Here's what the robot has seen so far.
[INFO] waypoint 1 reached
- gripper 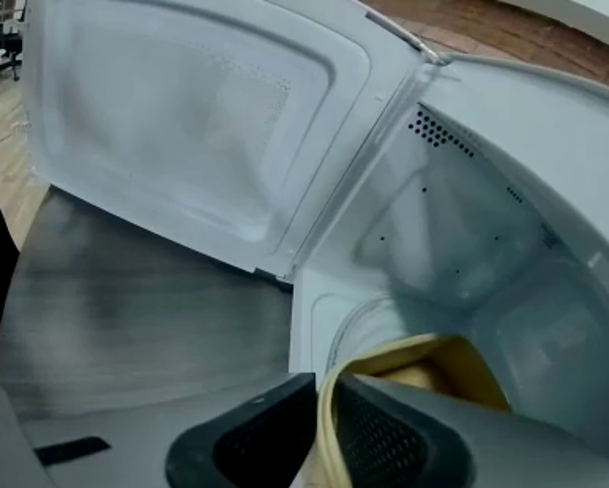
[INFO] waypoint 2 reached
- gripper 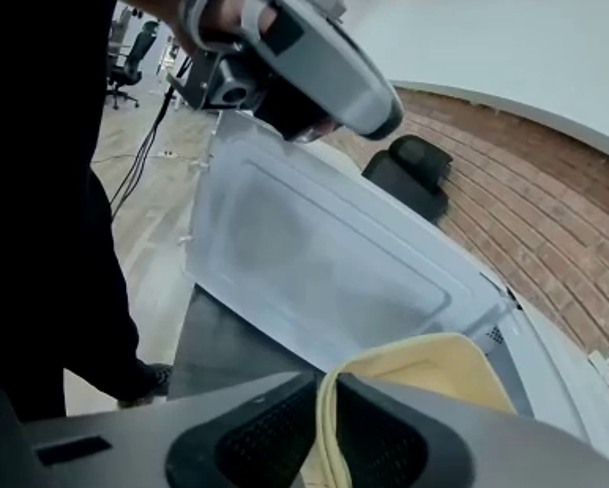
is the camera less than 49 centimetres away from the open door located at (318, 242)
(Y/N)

Y

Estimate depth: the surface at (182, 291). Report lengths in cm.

109.9 centimetres

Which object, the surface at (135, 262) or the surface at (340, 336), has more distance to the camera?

the surface at (135, 262)

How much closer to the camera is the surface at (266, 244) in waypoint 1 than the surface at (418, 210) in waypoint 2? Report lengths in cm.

70.3 centimetres

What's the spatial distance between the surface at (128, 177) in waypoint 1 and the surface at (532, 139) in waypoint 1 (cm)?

28.6 centimetres

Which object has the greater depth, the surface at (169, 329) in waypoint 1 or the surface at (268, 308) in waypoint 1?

the surface at (268, 308) in waypoint 1

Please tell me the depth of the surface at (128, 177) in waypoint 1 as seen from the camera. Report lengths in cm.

20.2 centimetres

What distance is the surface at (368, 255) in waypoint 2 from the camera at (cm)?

22.5 centimetres

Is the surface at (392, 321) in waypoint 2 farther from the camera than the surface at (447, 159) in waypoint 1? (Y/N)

Y

